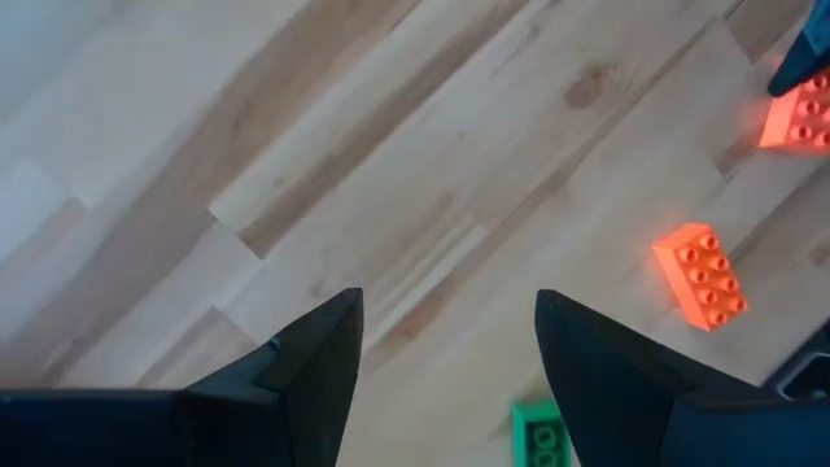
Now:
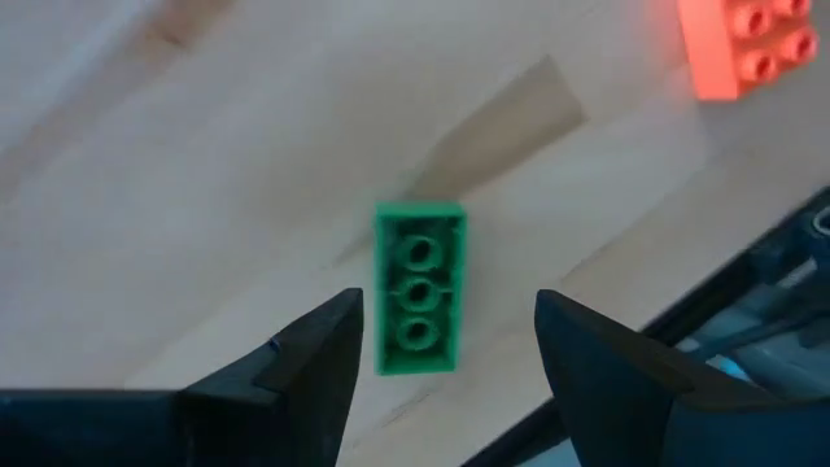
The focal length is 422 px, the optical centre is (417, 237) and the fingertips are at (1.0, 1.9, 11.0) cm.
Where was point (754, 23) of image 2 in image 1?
[700, 277]
